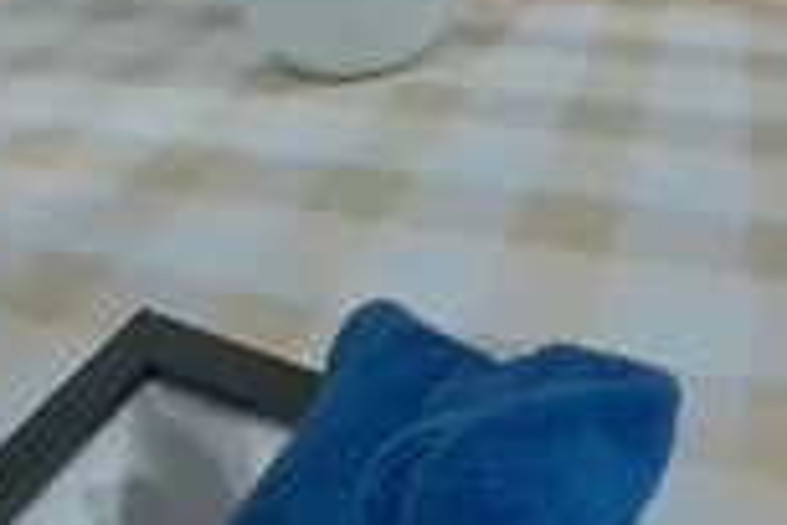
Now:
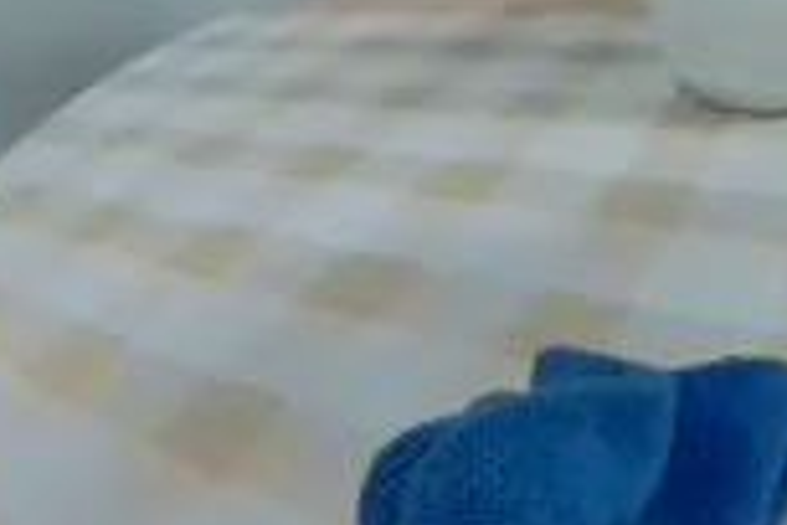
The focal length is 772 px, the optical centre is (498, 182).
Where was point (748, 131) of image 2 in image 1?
[310, 96]
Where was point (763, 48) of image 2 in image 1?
[323, 17]
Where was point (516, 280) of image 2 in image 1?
[33, 242]
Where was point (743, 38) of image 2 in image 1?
[303, 7]
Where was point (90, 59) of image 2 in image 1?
out of view
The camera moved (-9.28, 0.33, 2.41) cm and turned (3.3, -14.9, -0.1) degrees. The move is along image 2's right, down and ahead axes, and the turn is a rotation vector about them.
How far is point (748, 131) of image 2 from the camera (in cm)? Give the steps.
Same point in image 1: (310, 96)
Lens distortion: small
With the camera's turn undone = (310, 96) rotated by (-3.3, 14.9, 0.1) degrees = (515, 143)
Parallax in x = 515 - 748 = -233 px
Pixels from centre = 515 - 498 = 17 px
Depth = (focal length * move right - pixels from centre * move ahead) / parallax = (772 * (-9.28) - 17 * 2.41) / (-233) = (-7164.16 - 40.97) / (-233) = -7205.13 / (-233) = 30.9 cm
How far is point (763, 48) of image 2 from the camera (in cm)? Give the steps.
Same point in image 1: (323, 17)
Lens distortion: too large to triangulate
Depth ≈ 29.1 cm
